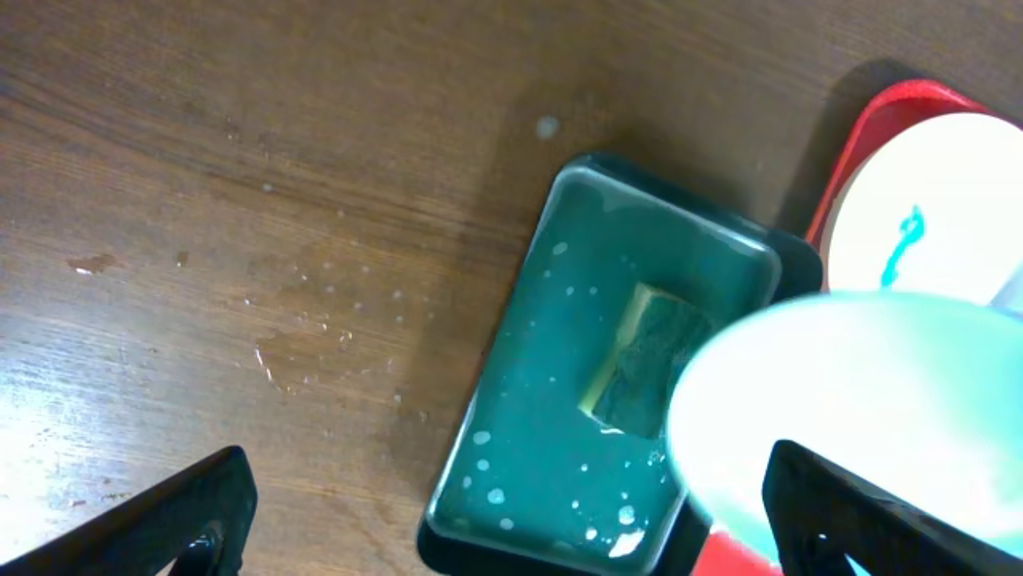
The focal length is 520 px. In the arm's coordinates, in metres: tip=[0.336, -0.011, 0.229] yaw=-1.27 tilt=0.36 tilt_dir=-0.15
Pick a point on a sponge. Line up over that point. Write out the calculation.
Sponge: at (662, 328)
Where the gripper would land: (450, 290)
Gap right in the picture ≈ 0.138 m
Gap up in the picture ≈ -0.024 m
Picture right, in the arm's axes = (cos(yaw), sin(yaw)) = (cos(-1.27), sin(-1.27)) = (0.296, -0.955)
Picture up, in the arm's axes = (-sin(yaw), cos(yaw)) = (0.955, 0.296)
Move = gap right × picture right + gap up × picture up = 0.138 × (0.296, -0.955) + (-0.024) × (0.955, 0.296) = (0.018, -0.139) m
New position = tip + move = (0.336, -0.011) + (0.018, -0.139) = (0.354, -0.150) m
Length of the move = √(0.018² + (-0.139)²) = 0.140 m
Lined up before the move (within 0.02 m)? 0.140 ≥ 0.02, so no
